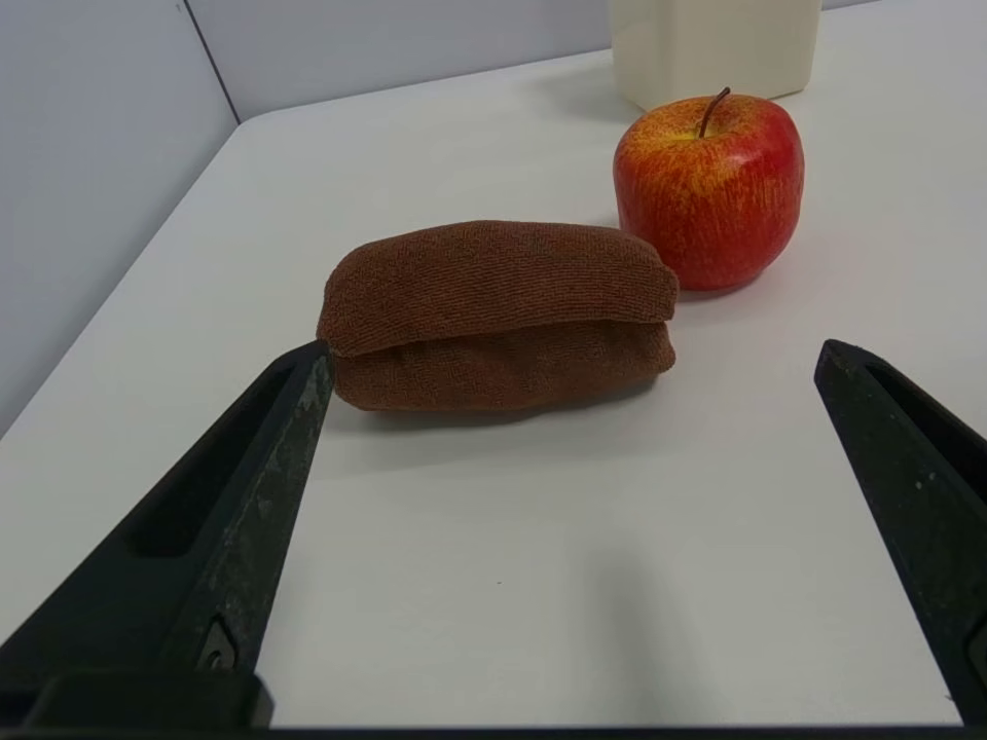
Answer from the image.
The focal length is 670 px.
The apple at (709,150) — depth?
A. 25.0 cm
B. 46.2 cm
A. 25.0 cm
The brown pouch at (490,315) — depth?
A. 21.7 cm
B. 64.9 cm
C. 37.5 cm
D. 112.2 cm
A. 21.7 cm
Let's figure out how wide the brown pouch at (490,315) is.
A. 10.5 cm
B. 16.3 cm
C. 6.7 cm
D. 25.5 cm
C. 6.7 cm
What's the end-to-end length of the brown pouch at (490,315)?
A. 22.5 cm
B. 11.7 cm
B. 11.7 cm
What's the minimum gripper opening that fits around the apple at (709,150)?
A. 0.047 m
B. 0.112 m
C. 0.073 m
C. 0.073 m
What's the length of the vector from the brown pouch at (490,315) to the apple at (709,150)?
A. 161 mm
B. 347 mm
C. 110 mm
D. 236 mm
C. 110 mm
